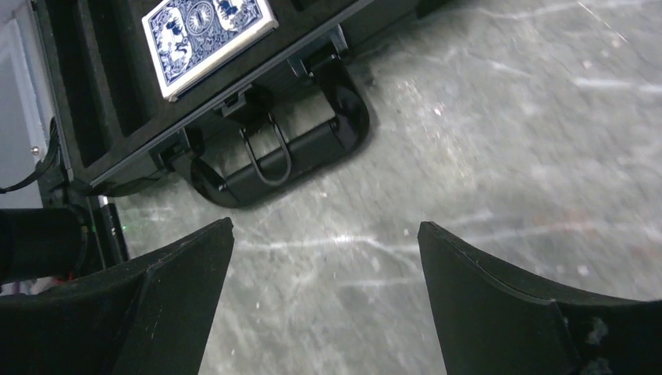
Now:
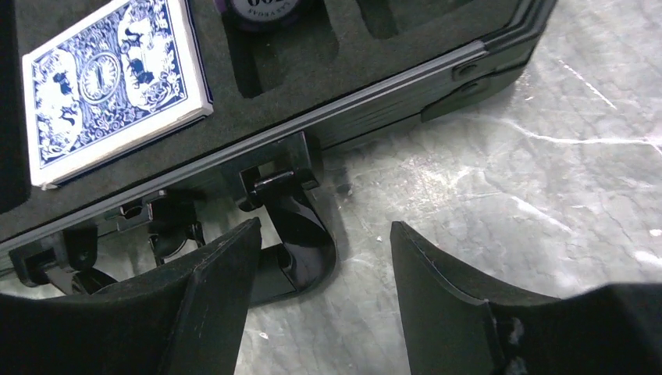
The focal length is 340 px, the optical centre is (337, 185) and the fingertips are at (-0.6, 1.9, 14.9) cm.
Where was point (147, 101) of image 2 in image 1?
[235, 25]
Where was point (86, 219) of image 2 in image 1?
[201, 114]
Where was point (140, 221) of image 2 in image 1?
[238, 106]
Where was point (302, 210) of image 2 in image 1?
[345, 85]
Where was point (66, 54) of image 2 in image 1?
[173, 9]
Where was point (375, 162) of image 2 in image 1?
[389, 58]
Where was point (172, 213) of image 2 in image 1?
[256, 103]
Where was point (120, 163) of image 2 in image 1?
[220, 72]
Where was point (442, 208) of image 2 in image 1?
[439, 79]
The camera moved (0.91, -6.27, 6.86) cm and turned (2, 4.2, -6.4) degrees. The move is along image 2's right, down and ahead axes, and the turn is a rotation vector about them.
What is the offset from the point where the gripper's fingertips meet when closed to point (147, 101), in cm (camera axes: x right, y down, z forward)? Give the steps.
In image 1: (235, 25)
Lens distortion: small
With the camera's turn undone = (235, 25) rotated by (-2, -4.2, 6.4) degrees = (227, 24)
Shift in x = 227 - 147 = 80 px
Pixels from centre = 227 - 337 = -110 px
Depth = (focal length * move right - pixels from centre * move ahead) / shift = (340 * 0.91 - (-110) * 6.86) / 80 = (309.4 - (-754.6)) / 80 = 1064 / 80 = 13.3 cm
Right of the camera = (x - centre x) * depth / focal length = (147 - 337) * 13.3 / 340 = -7.4 cm
Down from the camera = (y - centre y) * depth / focal length = (101 - 185) * 13.3 / 340 = -3.3 cm
From the fingertips = (right, down, depth) - fingertips = (-7.4, -3.3, 13.3) - (-0.6, 1.9, 14.9) = (-6.8, -5.2, -1.6) cm
If I closed now, would that point be between the fingertips? no
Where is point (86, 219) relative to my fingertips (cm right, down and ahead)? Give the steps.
In image 1: (201, 114)
Lens distortion: small
With the camera's turn undone = (201, 114) rotated by (-2, -4.2, 6.4) degrees = (181, 108)
Shift in y = 108 - 219 = -111 px
Pixels from centre = 108 - 185 = -77 px
Depth = (focal length * move down - pixels from centre * move ahead) / shift = (340 * (-6.27) - (-77) * 6.86) / (-111) = (-2131.8 - (-528.22)) / (-111) = -1603.58 / (-111) = 14.4 cm
Right of the camera ~ -10.8 cm
Down from the camera ~ 1.4 cm
From the fingertips = (right, down, depth) - fingertips = (-10.8, 1.4, 14.4) - (-0.6, 1.9, 14.9) = (-10.2, -0.5, -0.5) cm
If I closed now, would that point be between the fingertips? no
